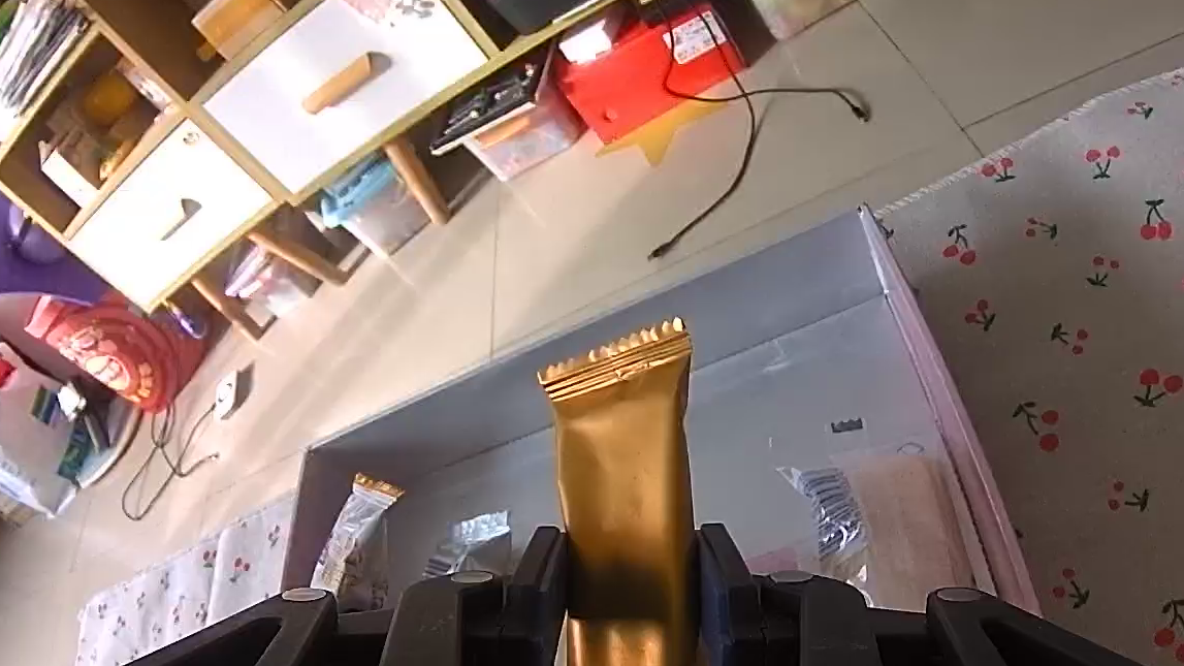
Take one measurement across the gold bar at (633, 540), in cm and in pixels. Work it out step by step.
Real size ≈ 2.1 cm
Endpoints: (570, 546), (693, 536)
Size in pixels = √((693 − 570)² + (546 − 536)²) = 123 px
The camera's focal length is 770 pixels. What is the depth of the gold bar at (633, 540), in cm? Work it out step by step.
Distance = focal length × real size ÷ size in pixels = 770 × 2.1 ÷ 123 = 13.1 cm
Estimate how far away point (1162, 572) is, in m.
0.17
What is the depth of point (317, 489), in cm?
30.5
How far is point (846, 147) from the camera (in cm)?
79.6
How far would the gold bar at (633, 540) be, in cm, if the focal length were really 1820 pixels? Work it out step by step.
Distance = focal length × real size ÷ size in pixels = 1820 × 2.1 ÷ 123 = 31.1 cm
